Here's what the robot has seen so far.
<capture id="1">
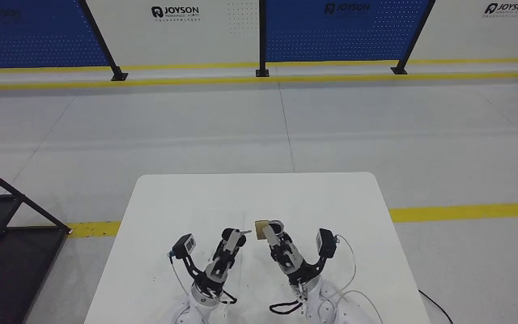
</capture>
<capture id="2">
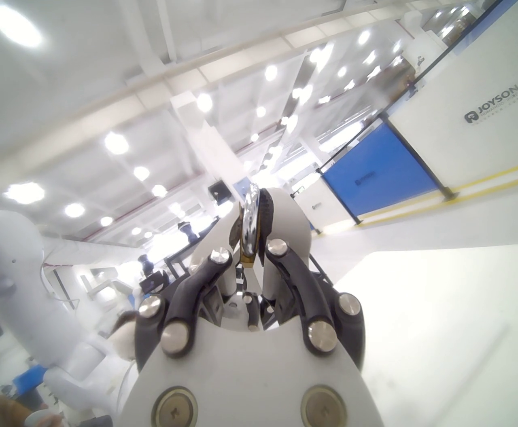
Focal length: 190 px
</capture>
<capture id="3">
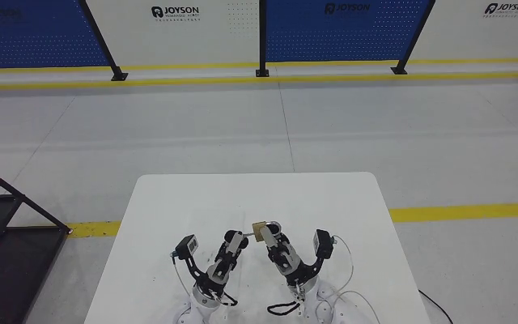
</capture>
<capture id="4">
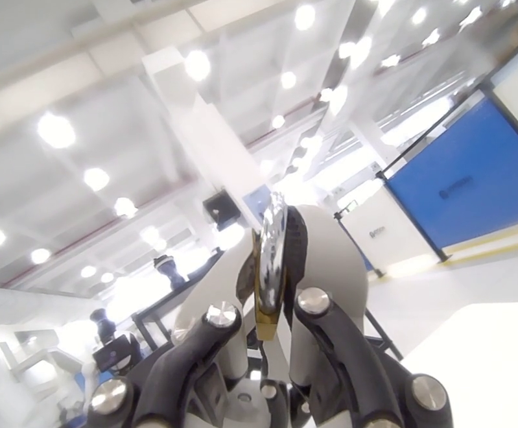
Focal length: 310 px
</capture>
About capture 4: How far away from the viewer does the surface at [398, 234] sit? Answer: The surface at [398, 234] sits about 10.3 feet away.
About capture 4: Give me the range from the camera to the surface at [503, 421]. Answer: It's roughly 1.0 feet from the lens.
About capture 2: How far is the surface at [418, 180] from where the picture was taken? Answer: I'd say 6.6 feet.
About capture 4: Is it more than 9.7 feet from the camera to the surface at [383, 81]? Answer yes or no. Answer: yes
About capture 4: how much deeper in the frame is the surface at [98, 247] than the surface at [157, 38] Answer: I'd say 9.1 feet.
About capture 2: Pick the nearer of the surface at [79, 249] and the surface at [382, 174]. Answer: The surface at [382, 174], by the look of it.
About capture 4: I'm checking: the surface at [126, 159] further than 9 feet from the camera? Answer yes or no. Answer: yes
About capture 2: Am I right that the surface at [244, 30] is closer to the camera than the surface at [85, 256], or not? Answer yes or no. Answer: yes
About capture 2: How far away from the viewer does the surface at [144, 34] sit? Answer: The camera is 8.4 feet from the surface at [144, 34].
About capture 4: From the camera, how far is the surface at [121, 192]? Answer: That's 17.0 feet.
